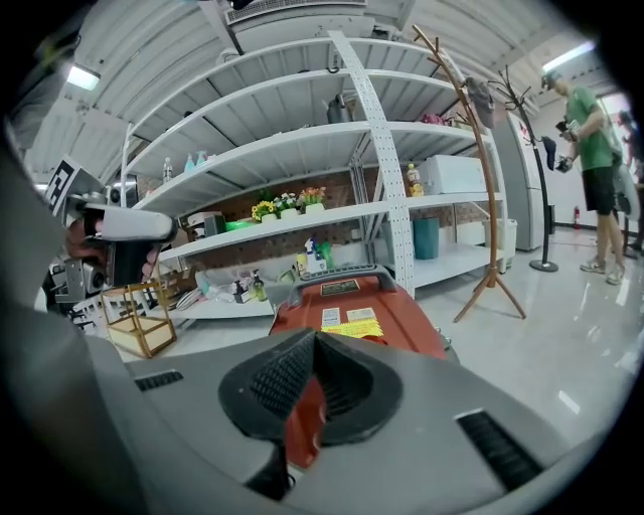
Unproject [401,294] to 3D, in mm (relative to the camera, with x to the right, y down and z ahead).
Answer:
(111, 48, 189)

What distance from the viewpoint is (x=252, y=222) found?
0.978 m

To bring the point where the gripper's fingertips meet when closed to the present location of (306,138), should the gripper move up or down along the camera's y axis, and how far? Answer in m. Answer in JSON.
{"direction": "up", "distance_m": 0.639}

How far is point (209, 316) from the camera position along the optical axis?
32.51 inches

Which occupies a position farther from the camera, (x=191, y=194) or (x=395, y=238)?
(x=191, y=194)

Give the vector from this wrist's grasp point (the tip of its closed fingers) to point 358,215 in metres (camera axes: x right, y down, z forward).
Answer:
(0.191, -0.255, 0.581)

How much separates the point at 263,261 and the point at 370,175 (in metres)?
1.275

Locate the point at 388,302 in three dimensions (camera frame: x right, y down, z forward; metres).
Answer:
(0.086, 0.054, 0.177)

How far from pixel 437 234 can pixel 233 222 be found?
4.390ft

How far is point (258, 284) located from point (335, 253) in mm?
747

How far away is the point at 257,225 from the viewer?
2.317 ft

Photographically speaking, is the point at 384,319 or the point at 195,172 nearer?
the point at 384,319

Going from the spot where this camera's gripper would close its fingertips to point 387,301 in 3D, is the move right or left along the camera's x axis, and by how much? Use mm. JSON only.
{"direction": "right", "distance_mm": 93}

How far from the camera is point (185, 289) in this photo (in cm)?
105.0

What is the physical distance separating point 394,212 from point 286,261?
39.79 inches

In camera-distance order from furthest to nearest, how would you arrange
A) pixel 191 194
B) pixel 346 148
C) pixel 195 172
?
pixel 191 194
pixel 346 148
pixel 195 172

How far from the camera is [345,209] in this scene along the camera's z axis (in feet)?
2.255

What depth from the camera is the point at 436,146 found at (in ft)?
2.766

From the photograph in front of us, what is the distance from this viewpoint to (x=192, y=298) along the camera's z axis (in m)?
0.963

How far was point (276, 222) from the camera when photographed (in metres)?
0.703

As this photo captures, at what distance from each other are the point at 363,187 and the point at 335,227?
0.429 m

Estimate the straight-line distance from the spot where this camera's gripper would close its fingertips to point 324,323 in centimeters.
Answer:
6.4

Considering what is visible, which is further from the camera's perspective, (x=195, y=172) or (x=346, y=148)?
(x=346, y=148)

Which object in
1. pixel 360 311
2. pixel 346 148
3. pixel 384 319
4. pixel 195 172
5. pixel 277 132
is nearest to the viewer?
pixel 384 319

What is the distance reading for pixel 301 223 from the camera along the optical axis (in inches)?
27.64

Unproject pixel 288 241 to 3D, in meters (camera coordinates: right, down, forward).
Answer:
(-0.288, -0.158, 1.394)

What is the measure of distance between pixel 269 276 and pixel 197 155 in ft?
4.364
